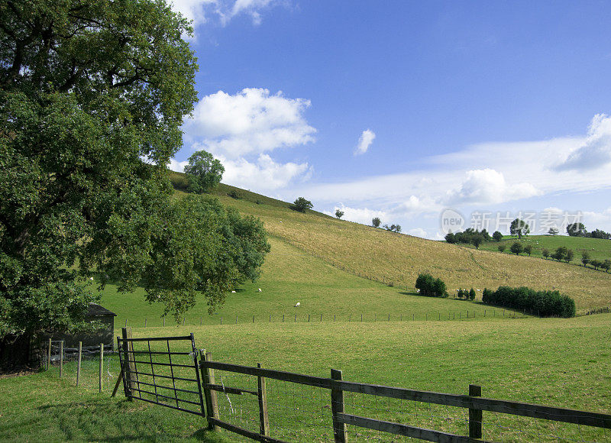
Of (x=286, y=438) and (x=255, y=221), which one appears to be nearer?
(x=286, y=438)

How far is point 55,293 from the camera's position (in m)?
15.8

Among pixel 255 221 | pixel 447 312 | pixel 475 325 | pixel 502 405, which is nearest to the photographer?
pixel 502 405

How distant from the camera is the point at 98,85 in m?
19.3

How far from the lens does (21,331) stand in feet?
53.3

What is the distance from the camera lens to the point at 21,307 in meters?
15.7

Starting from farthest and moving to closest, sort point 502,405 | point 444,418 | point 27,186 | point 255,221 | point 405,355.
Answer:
1. point 255,221
2. point 405,355
3. point 27,186
4. point 444,418
5. point 502,405

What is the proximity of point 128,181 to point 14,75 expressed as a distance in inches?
313

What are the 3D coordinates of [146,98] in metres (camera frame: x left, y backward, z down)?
(8.26, -19.92, -6.36)

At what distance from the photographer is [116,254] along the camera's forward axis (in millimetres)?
16516

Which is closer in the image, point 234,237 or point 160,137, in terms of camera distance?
point 160,137

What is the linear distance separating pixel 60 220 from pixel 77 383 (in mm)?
6447

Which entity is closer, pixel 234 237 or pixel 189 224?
pixel 189 224

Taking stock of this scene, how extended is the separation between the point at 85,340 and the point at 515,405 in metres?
29.2

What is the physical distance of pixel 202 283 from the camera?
21.3m

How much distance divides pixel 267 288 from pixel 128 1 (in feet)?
177

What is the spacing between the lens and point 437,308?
205 ft

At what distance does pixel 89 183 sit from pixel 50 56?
27.6ft

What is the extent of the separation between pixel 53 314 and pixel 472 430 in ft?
54.3

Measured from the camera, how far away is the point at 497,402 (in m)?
5.19

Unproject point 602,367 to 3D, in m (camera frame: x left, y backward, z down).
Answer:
(-12.54, -16.19, 6.13)

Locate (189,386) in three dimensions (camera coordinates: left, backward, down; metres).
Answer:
(5.22, -17.20, 7.38)

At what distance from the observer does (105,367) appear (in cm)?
2089
